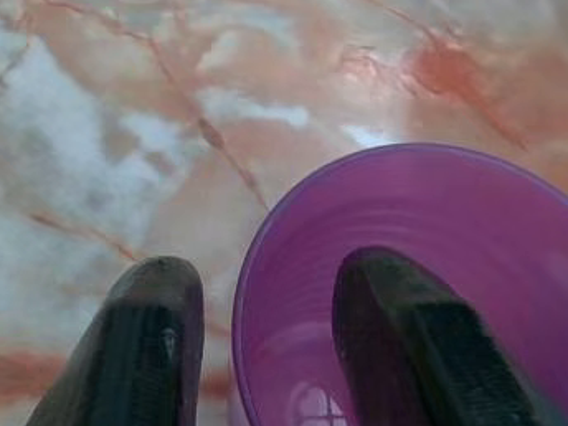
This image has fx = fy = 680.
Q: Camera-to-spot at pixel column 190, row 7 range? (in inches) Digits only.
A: 9.8
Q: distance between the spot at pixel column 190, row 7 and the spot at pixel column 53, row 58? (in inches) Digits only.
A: 2.2
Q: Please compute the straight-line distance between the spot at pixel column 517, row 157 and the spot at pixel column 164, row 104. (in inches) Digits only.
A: 4.9
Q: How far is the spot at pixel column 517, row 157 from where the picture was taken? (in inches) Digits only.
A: 9.6
